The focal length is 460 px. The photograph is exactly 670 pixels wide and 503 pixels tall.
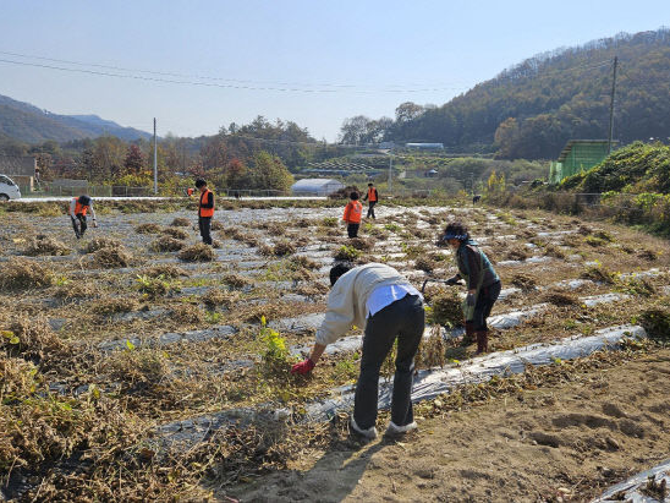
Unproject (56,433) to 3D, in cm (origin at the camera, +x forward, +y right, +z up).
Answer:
(275, -165, -108)

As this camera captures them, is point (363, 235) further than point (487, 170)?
No

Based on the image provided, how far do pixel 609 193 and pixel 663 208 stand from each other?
497 cm

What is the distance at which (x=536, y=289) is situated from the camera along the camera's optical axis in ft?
24.7

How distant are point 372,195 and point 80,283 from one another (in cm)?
1149

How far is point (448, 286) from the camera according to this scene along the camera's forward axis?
702 centimetres

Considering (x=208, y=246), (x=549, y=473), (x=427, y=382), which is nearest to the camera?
(x=549, y=473)

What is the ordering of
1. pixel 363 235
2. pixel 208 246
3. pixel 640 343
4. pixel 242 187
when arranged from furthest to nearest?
pixel 242 187 → pixel 363 235 → pixel 208 246 → pixel 640 343

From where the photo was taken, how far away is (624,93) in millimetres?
67688

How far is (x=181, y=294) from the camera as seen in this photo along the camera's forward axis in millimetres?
6666

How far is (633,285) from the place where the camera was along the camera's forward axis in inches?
297

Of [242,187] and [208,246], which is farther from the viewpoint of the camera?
[242,187]

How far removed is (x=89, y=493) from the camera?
2.57 meters

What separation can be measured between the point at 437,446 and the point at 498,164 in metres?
64.6

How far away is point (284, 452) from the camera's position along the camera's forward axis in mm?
3060

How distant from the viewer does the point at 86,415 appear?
9.53 feet

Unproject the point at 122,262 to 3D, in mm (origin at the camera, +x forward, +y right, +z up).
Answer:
(8140, -3738, -195)

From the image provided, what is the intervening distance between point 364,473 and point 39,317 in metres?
3.80

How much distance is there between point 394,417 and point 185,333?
2784 millimetres

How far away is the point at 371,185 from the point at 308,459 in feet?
46.7

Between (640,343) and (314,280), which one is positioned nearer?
(640,343)

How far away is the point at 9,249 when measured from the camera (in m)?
9.42

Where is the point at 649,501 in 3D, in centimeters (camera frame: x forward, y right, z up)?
(247, 172, -136)
